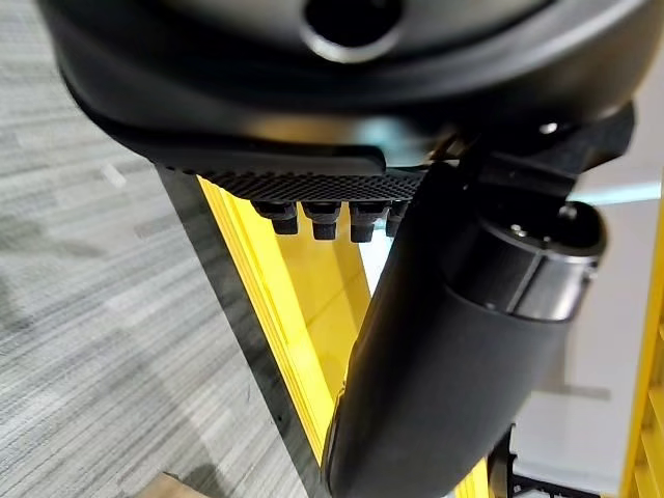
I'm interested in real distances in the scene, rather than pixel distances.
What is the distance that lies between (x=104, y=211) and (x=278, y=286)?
0.368 meters

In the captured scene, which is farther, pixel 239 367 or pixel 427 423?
pixel 239 367

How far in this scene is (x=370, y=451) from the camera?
74mm

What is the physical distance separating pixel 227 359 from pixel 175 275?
0.887ft

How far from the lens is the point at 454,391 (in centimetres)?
6.3

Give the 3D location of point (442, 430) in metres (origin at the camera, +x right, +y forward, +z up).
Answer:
(0.021, 0.068, -0.036)

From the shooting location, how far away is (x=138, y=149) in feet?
0.202

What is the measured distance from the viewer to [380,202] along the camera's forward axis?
5.13 inches

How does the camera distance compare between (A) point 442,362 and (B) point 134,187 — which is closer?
(A) point 442,362

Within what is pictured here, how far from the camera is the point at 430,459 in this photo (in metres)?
0.073

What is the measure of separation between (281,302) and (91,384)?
15.04 inches

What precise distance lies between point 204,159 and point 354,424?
6.8cm

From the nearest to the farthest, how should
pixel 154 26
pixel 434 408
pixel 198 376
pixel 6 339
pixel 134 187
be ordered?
1. pixel 154 26
2. pixel 434 408
3. pixel 6 339
4. pixel 134 187
5. pixel 198 376

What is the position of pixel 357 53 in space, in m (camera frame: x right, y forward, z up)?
(0.001, 0.044, 0.029)

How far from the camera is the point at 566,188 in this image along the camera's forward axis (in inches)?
2.16

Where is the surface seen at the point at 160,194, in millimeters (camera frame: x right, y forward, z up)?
(-415, 700, 153)

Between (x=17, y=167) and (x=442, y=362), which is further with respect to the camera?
(x=17, y=167)

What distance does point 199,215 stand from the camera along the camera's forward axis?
0.782 metres

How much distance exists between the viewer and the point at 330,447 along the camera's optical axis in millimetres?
89

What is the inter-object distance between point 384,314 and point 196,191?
2.704ft

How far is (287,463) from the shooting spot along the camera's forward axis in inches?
41.46

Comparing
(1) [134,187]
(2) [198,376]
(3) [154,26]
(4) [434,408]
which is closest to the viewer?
(3) [154,26]

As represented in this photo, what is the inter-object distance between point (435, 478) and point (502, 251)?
5.9cm
